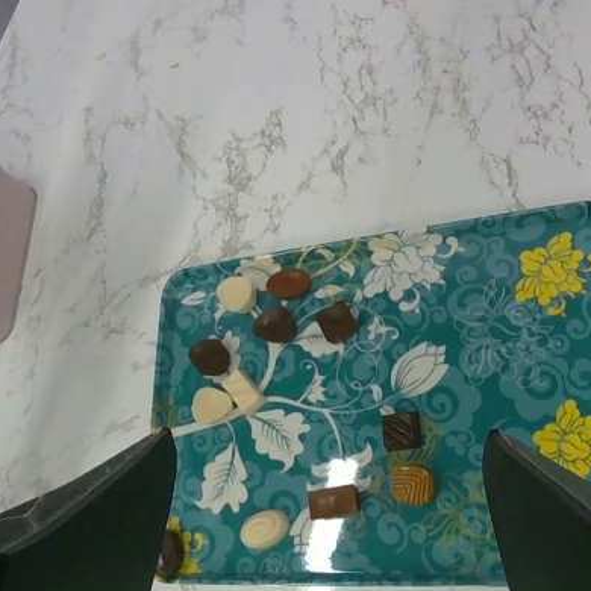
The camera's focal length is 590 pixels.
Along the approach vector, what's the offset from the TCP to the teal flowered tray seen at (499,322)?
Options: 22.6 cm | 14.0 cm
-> 22.6 cm
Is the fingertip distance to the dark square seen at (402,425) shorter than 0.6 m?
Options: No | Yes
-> Yes
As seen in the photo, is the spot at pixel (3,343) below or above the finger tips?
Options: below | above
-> above
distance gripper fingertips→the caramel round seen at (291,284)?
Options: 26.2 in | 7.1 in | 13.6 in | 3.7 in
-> 13.6 in
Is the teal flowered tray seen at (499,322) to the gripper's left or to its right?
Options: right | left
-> right
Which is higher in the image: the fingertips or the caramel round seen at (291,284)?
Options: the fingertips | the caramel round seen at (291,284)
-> the caramel round seen at (291,284)
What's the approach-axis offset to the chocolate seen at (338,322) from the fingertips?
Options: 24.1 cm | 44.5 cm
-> 24.1 cm
